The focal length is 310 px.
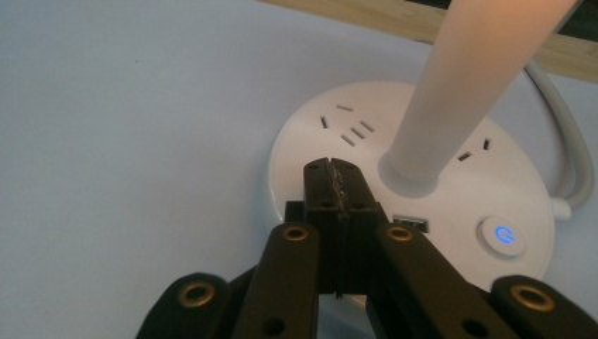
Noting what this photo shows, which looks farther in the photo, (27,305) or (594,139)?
(594,139)

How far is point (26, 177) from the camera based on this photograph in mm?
150

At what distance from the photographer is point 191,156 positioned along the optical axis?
161 mm

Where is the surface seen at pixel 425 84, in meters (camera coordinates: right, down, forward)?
(0.036, -0.025, 0.087)

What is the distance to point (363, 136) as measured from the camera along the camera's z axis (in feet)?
0.441

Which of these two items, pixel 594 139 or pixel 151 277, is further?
pixel 594 139

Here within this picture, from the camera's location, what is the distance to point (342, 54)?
0.215 metres

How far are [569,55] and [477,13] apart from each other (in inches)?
11.07

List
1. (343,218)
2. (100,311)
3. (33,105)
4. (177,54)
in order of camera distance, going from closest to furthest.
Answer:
1. (343,218)
2. (100,311)
3. (33,105)
4. (177,54)

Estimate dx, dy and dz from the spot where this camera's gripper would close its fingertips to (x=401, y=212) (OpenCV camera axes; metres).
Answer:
(0.030, 0.008, 0.002)

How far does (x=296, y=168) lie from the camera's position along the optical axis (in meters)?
0.124

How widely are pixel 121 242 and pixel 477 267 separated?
14.2 centimetres

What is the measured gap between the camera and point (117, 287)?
4.88 inches

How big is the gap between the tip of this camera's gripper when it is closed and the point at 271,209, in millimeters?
21

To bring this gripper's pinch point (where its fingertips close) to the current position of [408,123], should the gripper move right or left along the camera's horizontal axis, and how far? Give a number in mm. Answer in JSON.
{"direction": "right", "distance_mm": 27}

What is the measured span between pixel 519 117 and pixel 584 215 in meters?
0.065

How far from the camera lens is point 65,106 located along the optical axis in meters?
0.177

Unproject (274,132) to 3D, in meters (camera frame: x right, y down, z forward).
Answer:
(-0.013, -0.022, 0.173)

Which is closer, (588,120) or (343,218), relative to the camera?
(343,218)

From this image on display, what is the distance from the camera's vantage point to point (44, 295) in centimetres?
12.1

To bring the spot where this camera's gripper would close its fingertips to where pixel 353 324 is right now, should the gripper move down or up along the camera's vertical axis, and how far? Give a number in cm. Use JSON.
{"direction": "down", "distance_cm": 3.8}

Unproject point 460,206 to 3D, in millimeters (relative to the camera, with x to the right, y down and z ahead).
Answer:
(62, 14, 116)

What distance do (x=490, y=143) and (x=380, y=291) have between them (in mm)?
102

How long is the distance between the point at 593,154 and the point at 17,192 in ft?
1.002

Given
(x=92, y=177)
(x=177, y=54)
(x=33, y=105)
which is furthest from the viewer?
(x=177, y=54)

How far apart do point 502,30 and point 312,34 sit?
18.2 centimetres

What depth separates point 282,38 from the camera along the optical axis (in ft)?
0.730
